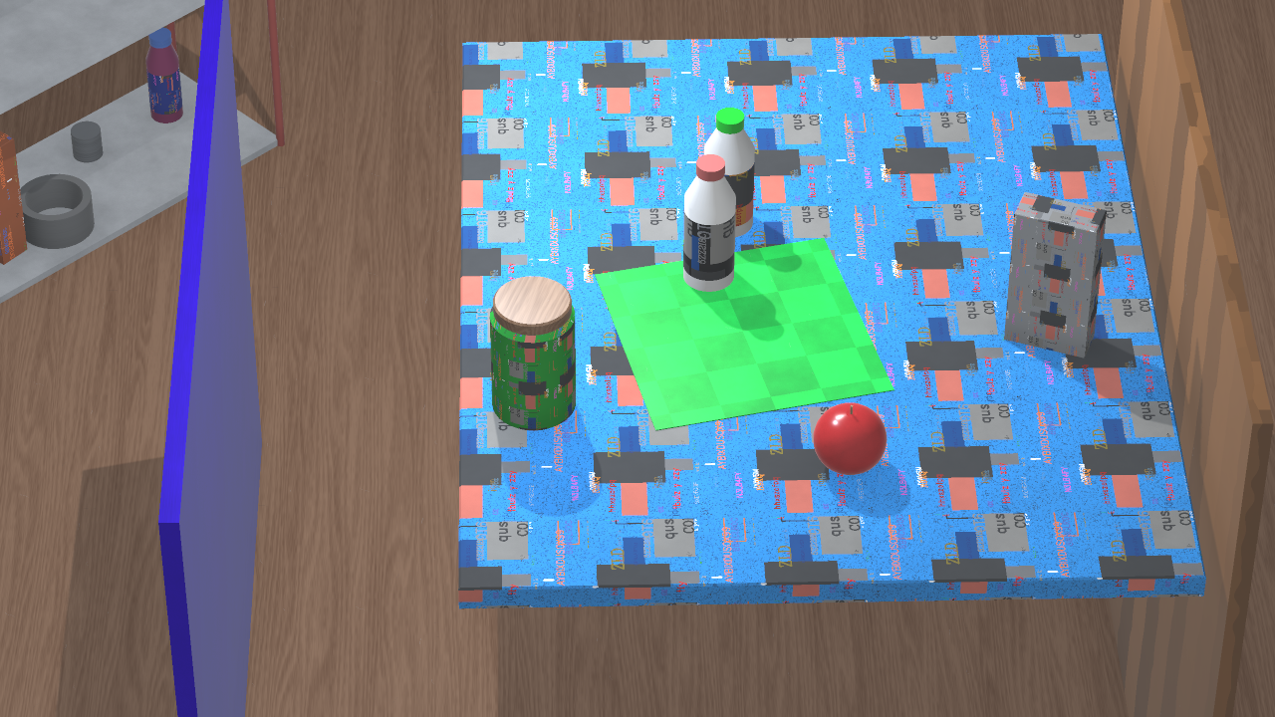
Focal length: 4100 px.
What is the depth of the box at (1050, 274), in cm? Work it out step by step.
Real size ≈ 9.3 cm
Endpoints: (1010, 270), (1099, 279)
Size in the image = √((1099 − 1010)² + (279 − 270)²) = 89 px
Depth = focal length × real size ÷ size in the image = 4100 × 9.3 ÷ 89 = 428.4 cm
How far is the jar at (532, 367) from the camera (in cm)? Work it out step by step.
Real size ≈ 15.8 cm
Endpoints: (532, 276), (532, 429)
Size in the image = 429 − 276 = 153 px
Depth = focal length × real size ÷ size in the image = 4100 × 15.8 ÷ 153 = 423.4 cm
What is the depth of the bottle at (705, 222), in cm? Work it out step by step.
Real size ≈ 5.2 cm
Endpoints: (684, 222), (734, 223)
Size in the image = √((734 − 684)² + (223 − 222)²) = 50 px
Depth = focal length × real size ÷ size in the image = 4100 × 5.2 ÷ 50 = 426.4 cm
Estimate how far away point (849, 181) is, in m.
4.492
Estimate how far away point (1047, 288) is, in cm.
422.6
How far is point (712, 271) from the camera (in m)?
4.328
